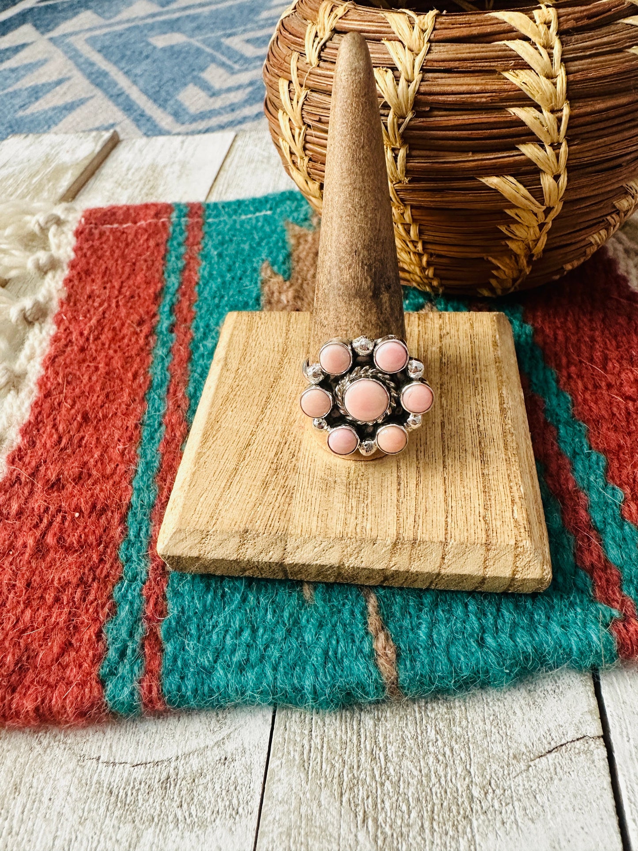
Question: What's the camera depth reading for the silver cluster ring at (365, 394)?
Options: 14.3 cm | 20.5 cm
Answer: 20.5 cm

Question: Between the wooden ring display cone at (340, 498) and the point at (532, 330), which is at greater depth?
Options: the point at (532, 330) | the wooden ring display cone at (340, 498)
Answer: the point at (532, 330)

Question: From the camera, how far is the point at (219, 409)?
Options: 46.8 cm | 11.1 cm | 22.8 cm
Answer: 22.8 cm

